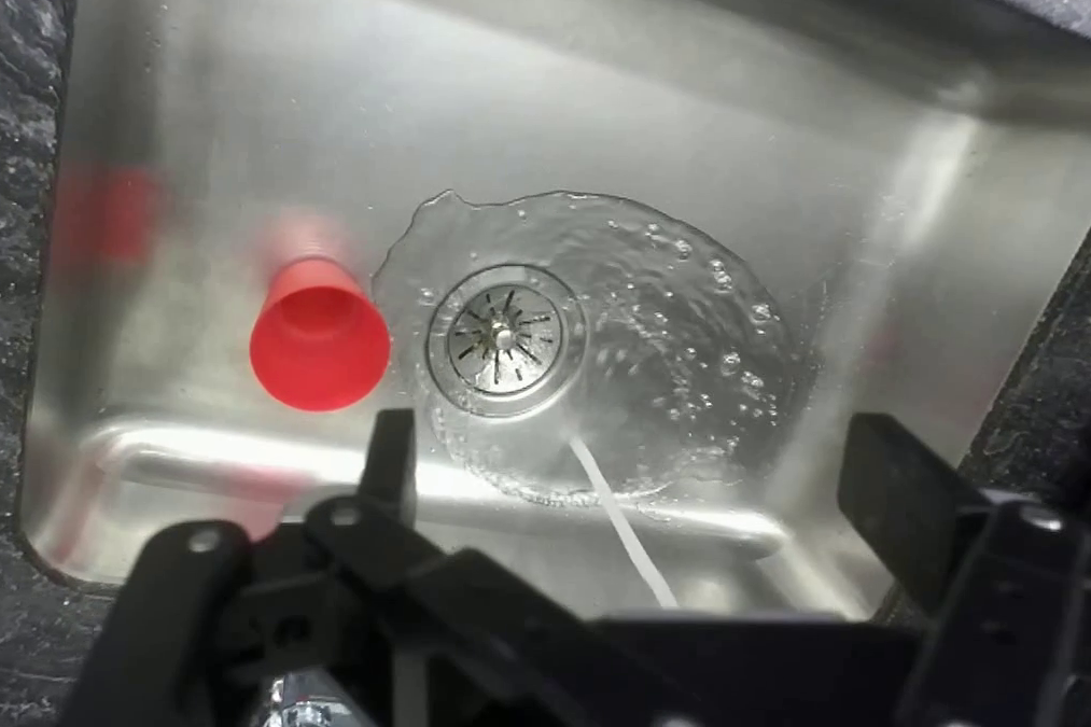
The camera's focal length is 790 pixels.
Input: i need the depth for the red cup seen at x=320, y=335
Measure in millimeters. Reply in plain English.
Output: From where the picture was taken, the red cup seen at x=320, y=335 is about 515 mm away.
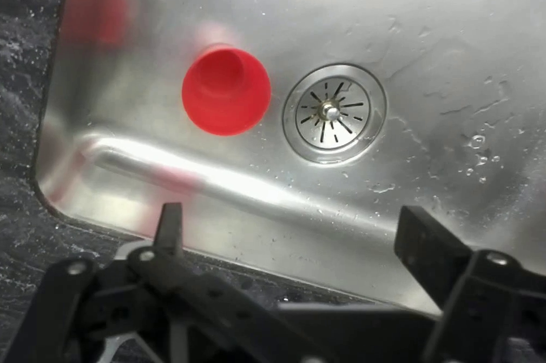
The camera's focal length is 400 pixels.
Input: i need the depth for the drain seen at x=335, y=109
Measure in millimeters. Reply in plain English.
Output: From where the picture was taken, the drain seen at x=335, y=109 is about 433 mm away.
